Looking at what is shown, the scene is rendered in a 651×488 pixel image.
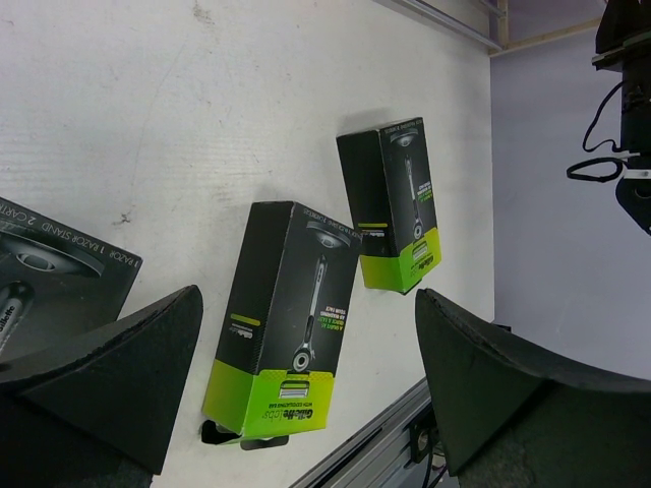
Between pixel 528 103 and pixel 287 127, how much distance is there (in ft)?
1.961

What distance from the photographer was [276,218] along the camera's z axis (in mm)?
327

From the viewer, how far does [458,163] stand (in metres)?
0.661

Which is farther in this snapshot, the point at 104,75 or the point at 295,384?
the point at 295,384

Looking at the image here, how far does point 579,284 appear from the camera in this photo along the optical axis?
76.5 cm

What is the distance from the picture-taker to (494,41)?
28.53 inches

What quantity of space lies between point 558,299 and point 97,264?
83.7cm

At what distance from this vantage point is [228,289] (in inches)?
13.41

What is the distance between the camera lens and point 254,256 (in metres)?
0.332

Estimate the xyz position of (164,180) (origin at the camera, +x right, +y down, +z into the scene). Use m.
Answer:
(-0.118, -0.050, 0.294)

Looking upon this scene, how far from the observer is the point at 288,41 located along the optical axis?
0.377 metres

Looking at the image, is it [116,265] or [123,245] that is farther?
[123,245]

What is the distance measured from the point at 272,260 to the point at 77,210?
137 mm

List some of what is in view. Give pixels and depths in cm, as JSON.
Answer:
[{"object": "table", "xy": [153, 102], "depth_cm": 28.5}, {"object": "black pack", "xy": [290, 305], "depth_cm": 32.1}]

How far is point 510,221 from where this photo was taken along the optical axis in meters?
0.828

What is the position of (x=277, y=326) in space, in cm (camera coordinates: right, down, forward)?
(-3.6, 6.1, 31.0)

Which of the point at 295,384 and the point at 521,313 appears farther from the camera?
the point at 521,313

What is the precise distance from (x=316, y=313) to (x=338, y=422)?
186mm
